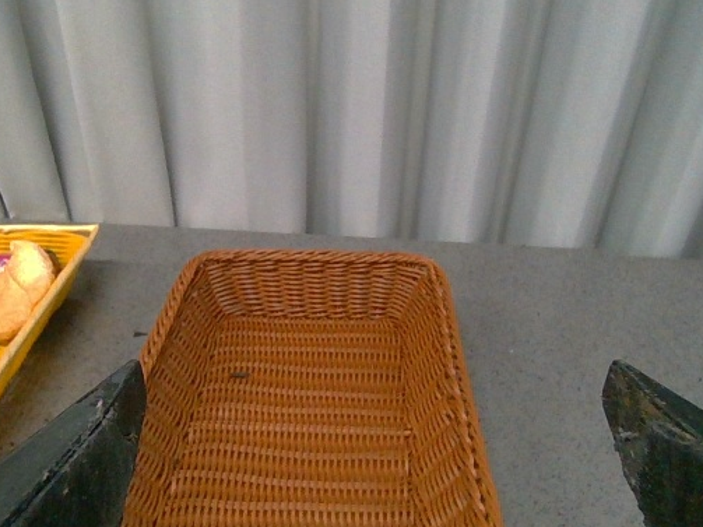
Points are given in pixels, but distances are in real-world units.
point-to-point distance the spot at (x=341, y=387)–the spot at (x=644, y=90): 48.0 cm
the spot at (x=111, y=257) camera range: 63.6 cm
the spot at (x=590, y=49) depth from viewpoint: 58.8 cm
